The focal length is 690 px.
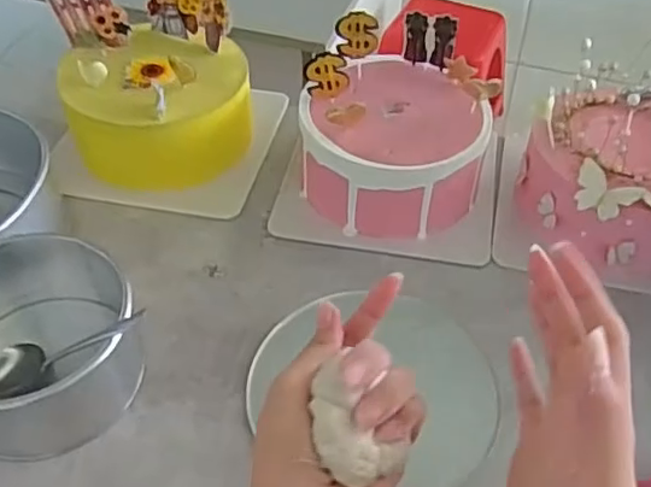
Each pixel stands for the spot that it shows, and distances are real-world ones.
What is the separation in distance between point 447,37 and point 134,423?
17.34 inches

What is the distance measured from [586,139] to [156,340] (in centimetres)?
40.4

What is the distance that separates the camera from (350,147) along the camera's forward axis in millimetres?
609

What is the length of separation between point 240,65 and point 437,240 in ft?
0.850

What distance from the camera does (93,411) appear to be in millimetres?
523

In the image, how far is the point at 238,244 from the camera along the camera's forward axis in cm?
63.9

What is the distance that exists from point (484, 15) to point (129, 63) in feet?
2.947

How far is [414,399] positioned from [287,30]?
803mm

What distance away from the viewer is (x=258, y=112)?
0.764m

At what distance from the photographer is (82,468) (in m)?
0.490

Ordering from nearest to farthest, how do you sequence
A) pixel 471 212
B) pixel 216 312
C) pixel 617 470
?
pixel 617 470 → pixel 216 312 → pixel 471 212

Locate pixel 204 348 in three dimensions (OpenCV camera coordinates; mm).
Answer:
(-97, 85, 558)

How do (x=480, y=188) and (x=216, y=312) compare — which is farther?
(x=480, y=188)

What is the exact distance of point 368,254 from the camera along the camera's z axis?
63.0 cm

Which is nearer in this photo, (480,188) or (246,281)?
(246,281)

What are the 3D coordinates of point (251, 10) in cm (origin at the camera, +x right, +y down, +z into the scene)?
(-10.4, -32.9, 98.9)

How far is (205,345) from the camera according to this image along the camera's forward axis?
1.838ft

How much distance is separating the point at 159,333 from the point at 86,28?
1.030 ft

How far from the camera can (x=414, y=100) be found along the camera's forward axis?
64.2cm

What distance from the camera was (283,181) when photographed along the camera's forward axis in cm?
69.4

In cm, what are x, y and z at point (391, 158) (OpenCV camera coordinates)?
(5.8, -7.4, 59.9)

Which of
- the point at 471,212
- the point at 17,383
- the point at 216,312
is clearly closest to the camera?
the point at 17,383

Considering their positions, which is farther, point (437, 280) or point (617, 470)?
point (437, 280)
